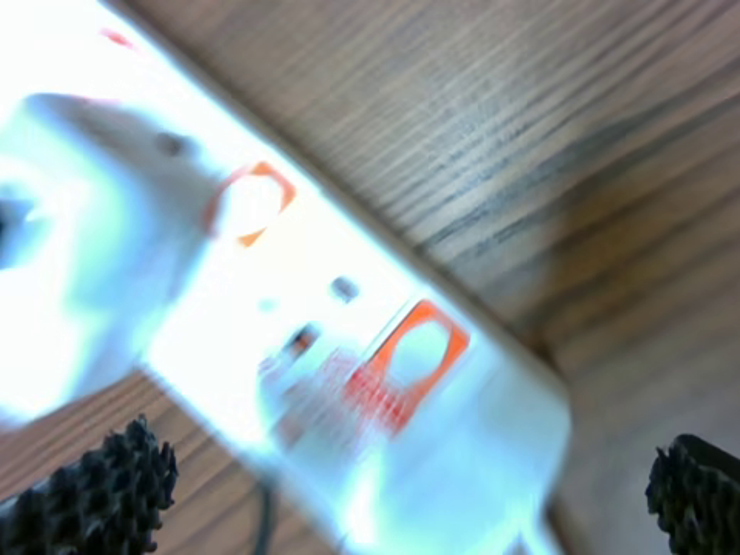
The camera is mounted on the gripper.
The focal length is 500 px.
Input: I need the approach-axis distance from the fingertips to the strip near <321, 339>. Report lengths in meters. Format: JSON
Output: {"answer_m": 0.034}
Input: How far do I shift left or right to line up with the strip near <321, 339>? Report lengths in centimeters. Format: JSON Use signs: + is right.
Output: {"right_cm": -2.6}
